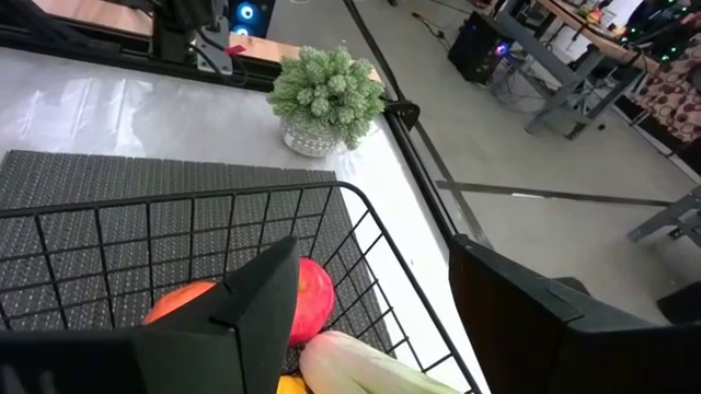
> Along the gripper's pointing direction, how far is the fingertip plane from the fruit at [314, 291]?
0.150 m
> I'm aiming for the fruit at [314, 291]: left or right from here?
left
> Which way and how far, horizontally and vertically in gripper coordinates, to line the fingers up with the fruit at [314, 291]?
left 0.039 m; down 0.123 m
